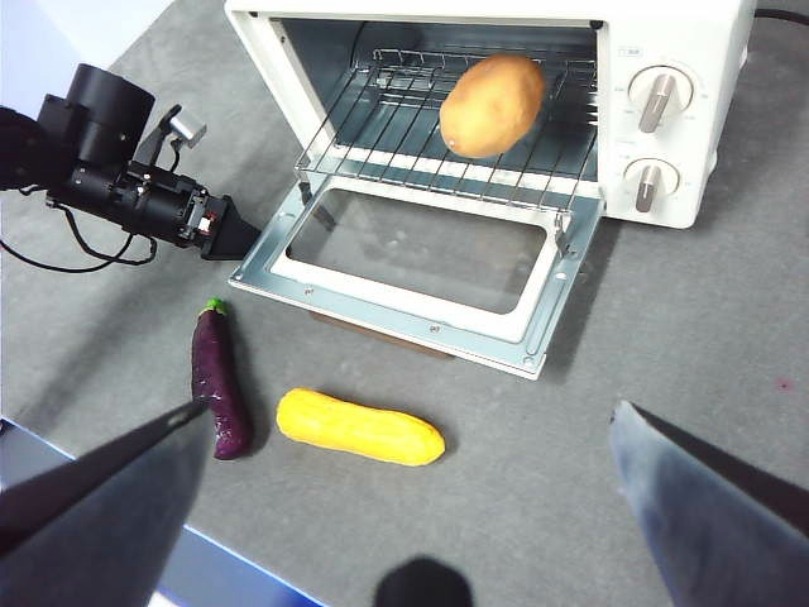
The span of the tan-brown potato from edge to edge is 64 millimeters.
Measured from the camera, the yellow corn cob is 413 millimeters away.
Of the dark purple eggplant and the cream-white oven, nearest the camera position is the cream-white oven.
